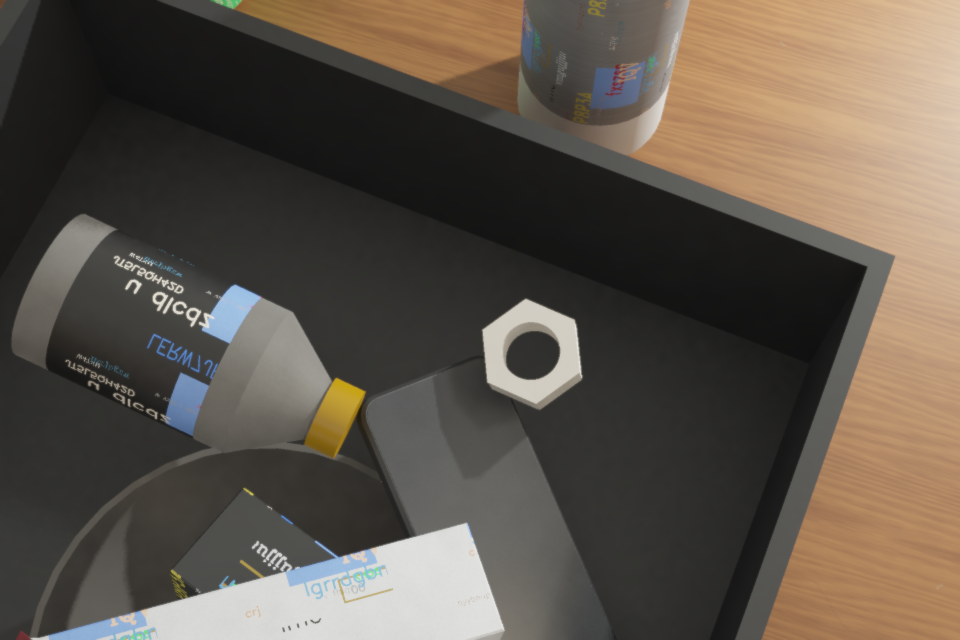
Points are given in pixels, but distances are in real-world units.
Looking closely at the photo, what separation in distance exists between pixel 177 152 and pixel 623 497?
286 millimetres

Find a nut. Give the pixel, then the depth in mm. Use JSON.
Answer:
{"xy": [522, 323], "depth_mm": 649}

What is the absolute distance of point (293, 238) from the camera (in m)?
0.774

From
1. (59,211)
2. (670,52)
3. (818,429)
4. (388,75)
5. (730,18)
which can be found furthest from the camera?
(730,18)

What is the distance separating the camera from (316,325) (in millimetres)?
757

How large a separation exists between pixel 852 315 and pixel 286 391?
23.2 cm

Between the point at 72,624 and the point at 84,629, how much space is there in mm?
110

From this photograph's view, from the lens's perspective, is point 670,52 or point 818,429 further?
point 670,52

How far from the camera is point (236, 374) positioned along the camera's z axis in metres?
0.598

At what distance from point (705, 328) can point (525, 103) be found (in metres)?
0.145

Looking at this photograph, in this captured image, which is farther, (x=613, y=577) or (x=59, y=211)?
(x=59, y=211)

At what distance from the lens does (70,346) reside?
1.976 ft

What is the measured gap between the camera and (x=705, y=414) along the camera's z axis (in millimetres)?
742

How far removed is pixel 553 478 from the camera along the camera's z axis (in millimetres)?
730

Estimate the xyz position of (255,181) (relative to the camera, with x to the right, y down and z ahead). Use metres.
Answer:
(-0.114, -0.070, 0.786)

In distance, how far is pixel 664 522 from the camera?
723 millimetres

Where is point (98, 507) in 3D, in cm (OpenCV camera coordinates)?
(-17.7, 8.7, 72.2)

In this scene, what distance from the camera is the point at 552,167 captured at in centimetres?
67.8
